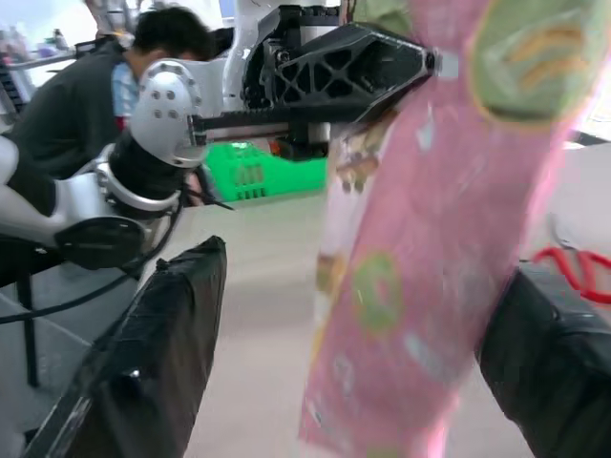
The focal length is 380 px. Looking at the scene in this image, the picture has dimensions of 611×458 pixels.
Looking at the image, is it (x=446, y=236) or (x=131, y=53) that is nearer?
(x=446, y=236)

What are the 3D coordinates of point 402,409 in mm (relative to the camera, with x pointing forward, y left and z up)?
(88, -24, -42)

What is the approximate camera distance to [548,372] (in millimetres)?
64

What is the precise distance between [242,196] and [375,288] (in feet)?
1.664

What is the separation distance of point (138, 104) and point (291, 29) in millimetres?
140

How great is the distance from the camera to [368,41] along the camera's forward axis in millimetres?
87

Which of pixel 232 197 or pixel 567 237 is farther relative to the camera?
pixel 232 197

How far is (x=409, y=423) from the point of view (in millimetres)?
88

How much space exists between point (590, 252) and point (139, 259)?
42.7 cm

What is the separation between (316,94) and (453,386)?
0.086 metres

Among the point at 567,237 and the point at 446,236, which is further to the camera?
the point at 567,237

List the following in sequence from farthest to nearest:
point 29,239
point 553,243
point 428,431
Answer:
point 553,243, point 29,239, point 428,431

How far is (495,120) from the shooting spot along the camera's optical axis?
0.211 feet

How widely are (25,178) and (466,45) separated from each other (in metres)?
0.294

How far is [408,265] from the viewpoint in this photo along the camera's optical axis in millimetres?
79

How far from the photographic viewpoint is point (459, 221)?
72mm

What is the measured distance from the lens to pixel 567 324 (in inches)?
2.45

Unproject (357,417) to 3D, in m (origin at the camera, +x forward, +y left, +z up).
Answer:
(0.094, -0.014, -0.048)

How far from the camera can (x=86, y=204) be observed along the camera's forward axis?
280 mm

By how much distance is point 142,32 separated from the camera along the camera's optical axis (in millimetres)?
911

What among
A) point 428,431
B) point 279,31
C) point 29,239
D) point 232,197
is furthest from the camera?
point 232,197

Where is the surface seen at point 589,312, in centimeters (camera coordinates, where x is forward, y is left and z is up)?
(6.5, -5.0, -1.5)

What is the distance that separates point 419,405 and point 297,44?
0.429 ft
